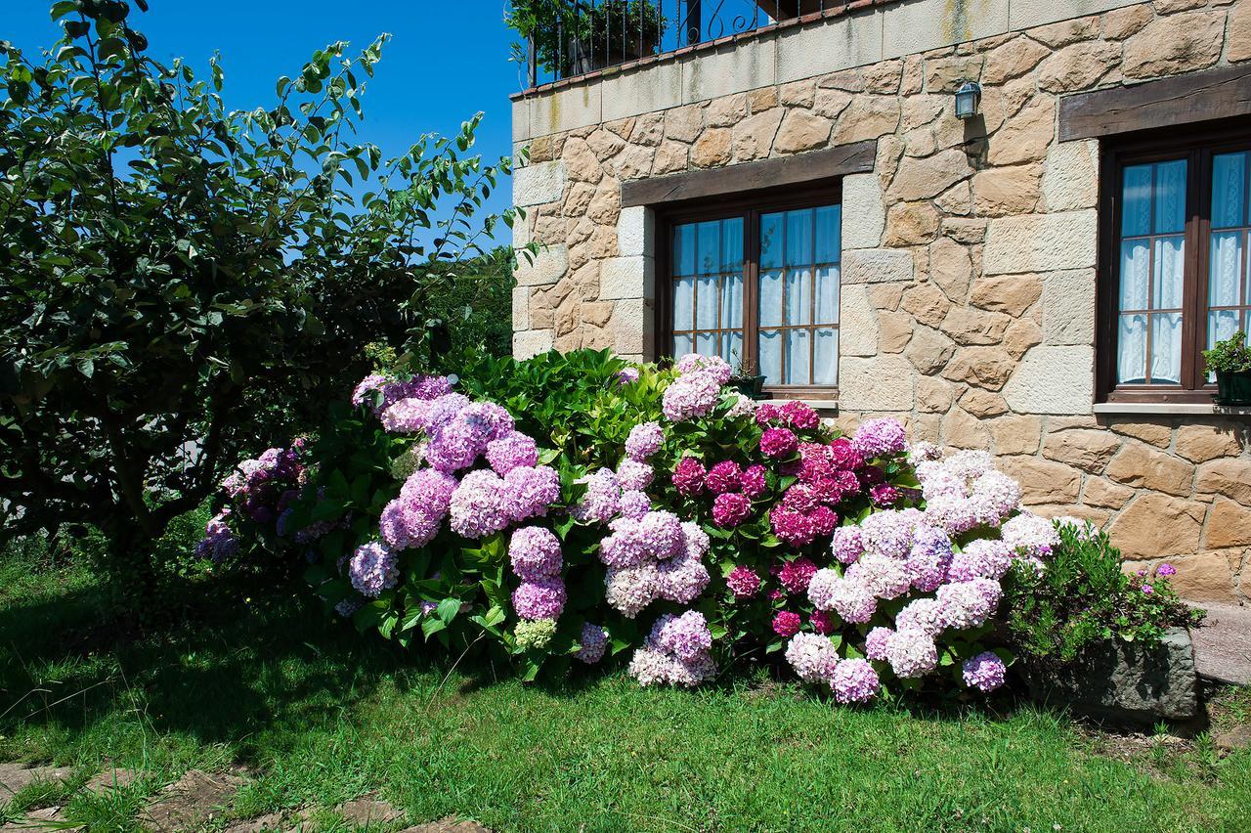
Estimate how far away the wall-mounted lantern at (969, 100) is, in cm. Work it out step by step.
Edge pixels: (967, 81), (967, 119)
True size ≈ 21.7 cm
Apparent size = 119 − 81 = 38 px
Focal length ≈ 790 px
Distance from the camera = focal length × true size ÷ apparent size = 790 × 21.7 ÷ 38 = 451.1 cm
